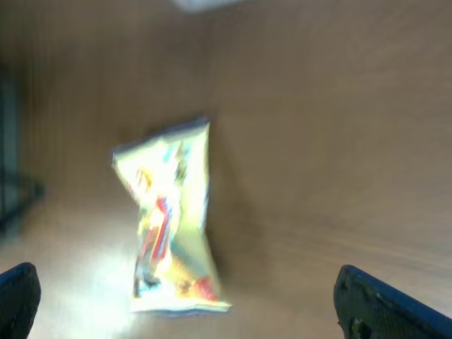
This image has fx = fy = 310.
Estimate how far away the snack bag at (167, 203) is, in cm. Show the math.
Real size ≈ 21.4 cm
Edge pixels: (159, 134), (180, 313)
Apparent size = √((180 - 159)² + (313 - 134)²) = 180 px
Distance = focal length · real size / apparent size = 310 · 21.4 / 180 = 36.9 cm
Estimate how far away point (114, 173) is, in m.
0.453
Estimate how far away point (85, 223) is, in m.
0.495
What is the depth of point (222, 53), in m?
0.350
